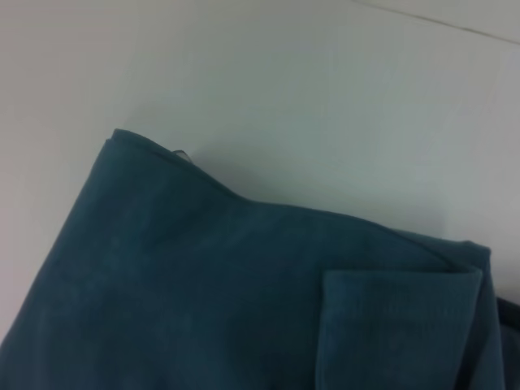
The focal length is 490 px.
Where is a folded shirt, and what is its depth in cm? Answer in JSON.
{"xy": [203, 284], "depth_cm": 20.7}
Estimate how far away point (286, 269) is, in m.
0.205
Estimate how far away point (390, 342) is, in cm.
18.5
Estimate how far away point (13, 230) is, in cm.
32.2
